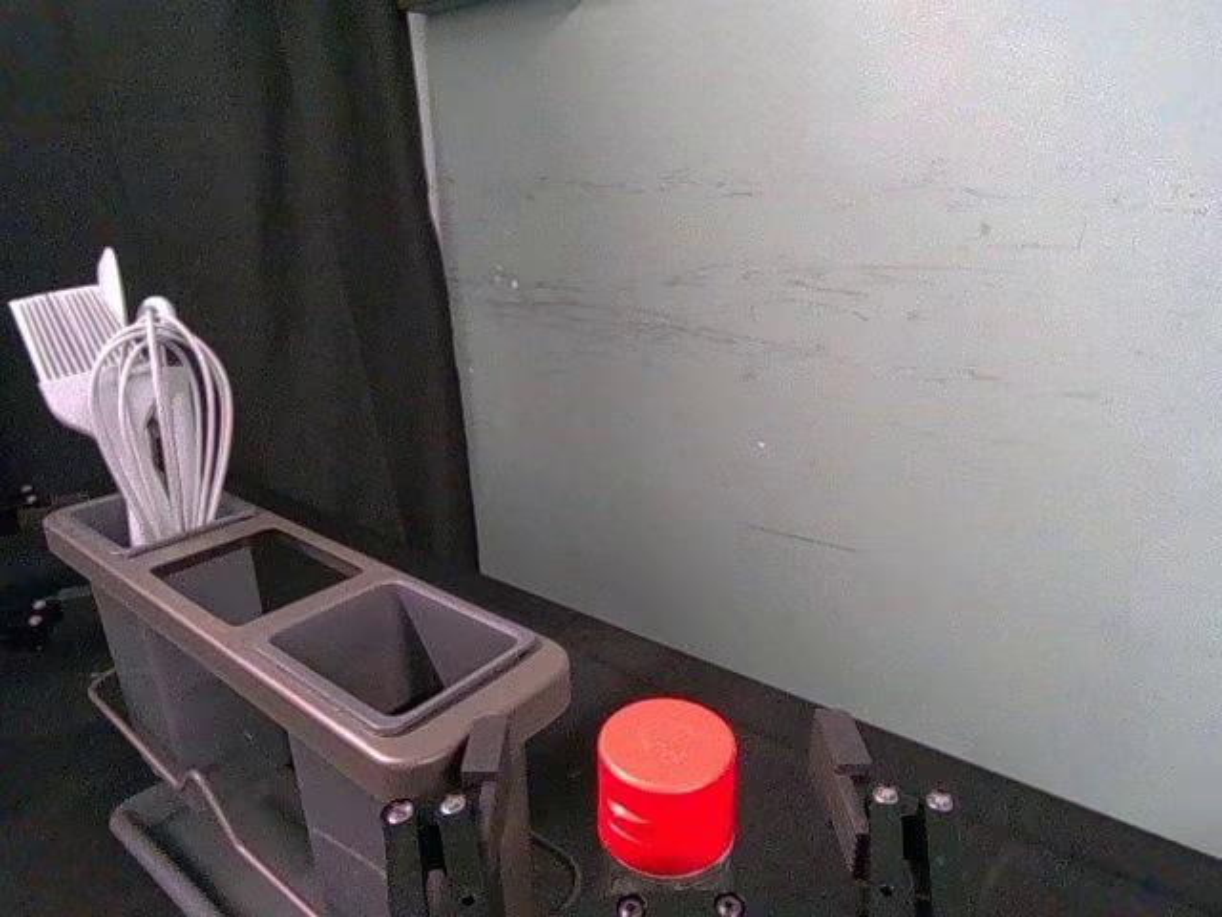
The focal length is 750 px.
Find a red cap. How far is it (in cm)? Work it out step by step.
Location: (669, 753)
Opposite edges: (667, 700), (667, 875)
Size in the image = 875 - 700 = 175 px
Actual size ≈ 3.6 cm
Distance = focal length × actual size / size in the image = 750 × 3.6 / 175 = 15.4 cm
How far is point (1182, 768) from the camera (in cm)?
60.4
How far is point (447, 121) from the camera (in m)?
0.879
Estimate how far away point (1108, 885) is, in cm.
31.6
